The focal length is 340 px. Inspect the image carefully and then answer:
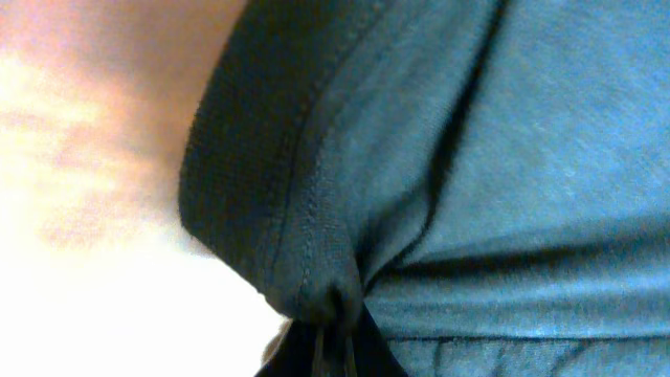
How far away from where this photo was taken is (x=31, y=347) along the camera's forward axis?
107mm

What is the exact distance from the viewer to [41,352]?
0.11m

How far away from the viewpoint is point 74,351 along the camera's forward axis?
4.29 inches

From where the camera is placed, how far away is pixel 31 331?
0.10 metres

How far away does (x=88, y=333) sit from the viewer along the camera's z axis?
10.6cm

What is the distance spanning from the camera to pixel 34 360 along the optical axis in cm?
10.9

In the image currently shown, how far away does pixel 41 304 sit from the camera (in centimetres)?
10.0

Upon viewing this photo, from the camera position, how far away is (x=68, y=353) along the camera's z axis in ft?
0.36

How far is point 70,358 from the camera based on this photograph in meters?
0.11
